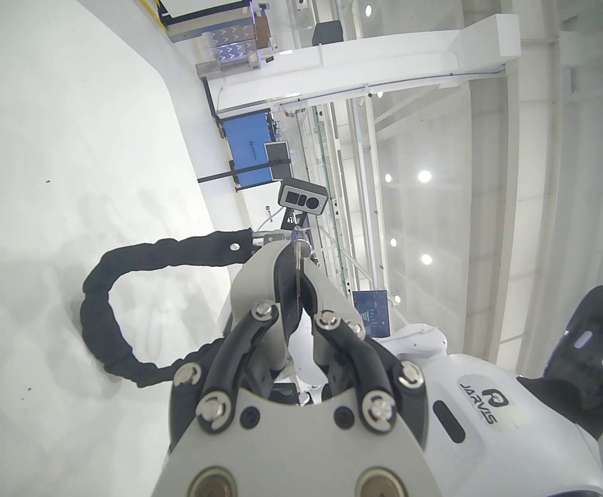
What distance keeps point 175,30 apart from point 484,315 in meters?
6.767

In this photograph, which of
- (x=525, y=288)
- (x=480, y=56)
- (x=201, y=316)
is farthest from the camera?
(x=525, y=288)

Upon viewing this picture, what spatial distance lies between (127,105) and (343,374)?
510mm

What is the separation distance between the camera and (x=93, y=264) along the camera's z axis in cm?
23.6

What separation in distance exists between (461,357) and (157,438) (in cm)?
51.9

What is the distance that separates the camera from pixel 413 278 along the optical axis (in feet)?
16.719

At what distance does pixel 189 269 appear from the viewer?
465 millimetres

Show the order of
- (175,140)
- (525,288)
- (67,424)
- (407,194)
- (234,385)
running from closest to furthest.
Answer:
1. (234,385)
2. (67,424)
3. (175,140)
4. (525,288)
5. (407,194)

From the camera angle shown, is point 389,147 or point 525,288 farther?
point 389,147

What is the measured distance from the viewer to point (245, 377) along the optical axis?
7.4 centimetres

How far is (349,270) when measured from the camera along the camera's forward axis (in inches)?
241.78

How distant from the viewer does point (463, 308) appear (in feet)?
14.163

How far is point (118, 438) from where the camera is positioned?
0.696 ft

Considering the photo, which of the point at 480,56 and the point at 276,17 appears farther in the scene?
the point at 276,17

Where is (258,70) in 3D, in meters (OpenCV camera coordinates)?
(-0.649, -3.288, 3.826)

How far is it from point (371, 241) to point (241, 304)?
5.578m

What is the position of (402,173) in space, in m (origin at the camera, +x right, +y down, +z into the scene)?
(2.228, -1.737, 4.651)

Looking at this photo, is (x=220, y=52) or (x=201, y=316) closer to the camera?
(x=201, y=316)

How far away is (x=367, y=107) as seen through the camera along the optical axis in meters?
4.272

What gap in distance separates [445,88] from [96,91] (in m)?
5.135

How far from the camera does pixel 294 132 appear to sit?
508.1 cm

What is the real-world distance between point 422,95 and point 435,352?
5.078 metres

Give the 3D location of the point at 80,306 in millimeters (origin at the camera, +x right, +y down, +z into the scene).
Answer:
(-198, 45, 197)
